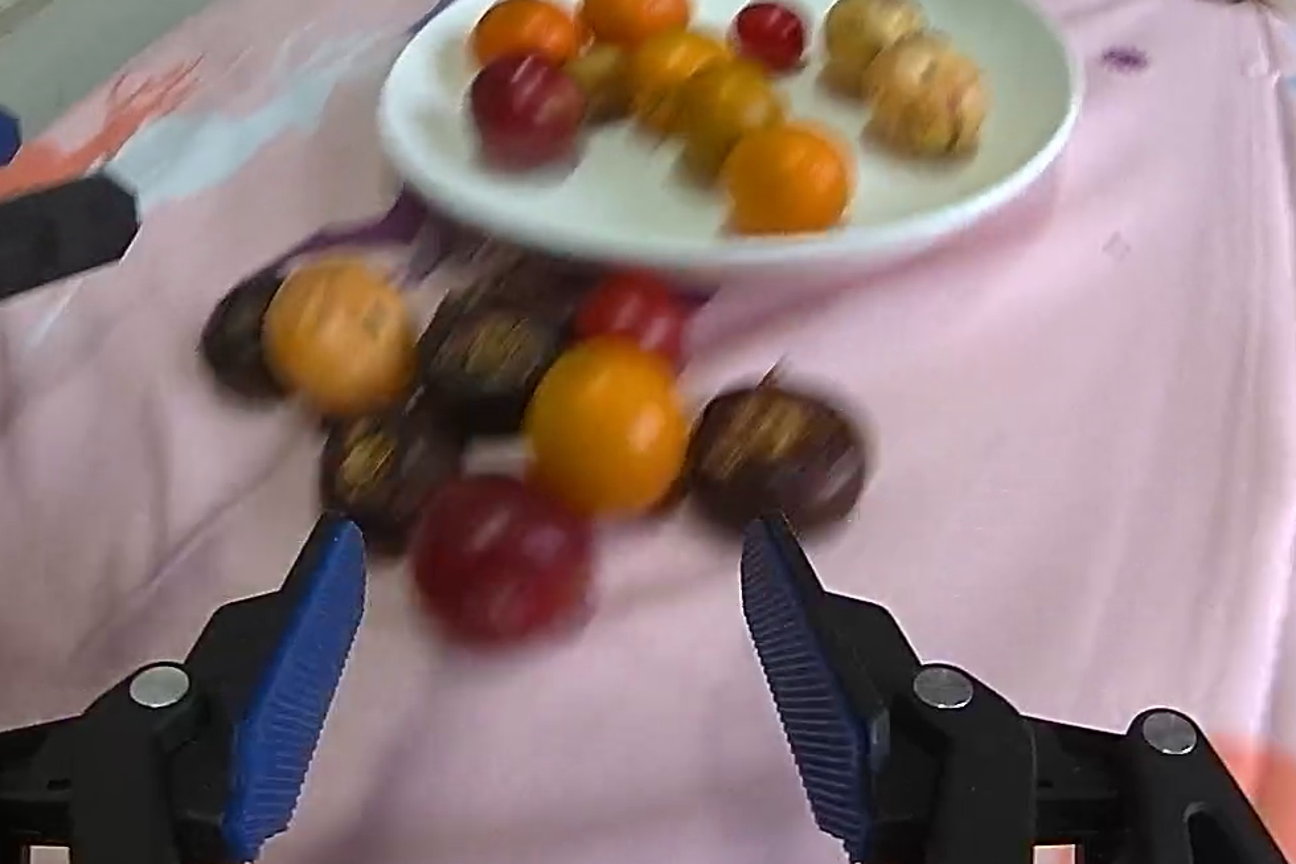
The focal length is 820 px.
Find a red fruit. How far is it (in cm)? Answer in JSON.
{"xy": [503, 564], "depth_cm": 15.1}
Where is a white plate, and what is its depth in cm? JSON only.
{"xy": [620, 205], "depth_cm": 26.0}
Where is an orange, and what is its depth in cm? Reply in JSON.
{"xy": [790, 176], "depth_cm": 21.1}
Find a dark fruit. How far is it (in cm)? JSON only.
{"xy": [767, 450], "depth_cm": 16.9}
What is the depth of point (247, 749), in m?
0.068
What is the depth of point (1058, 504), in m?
0.161
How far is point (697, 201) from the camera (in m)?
0.254
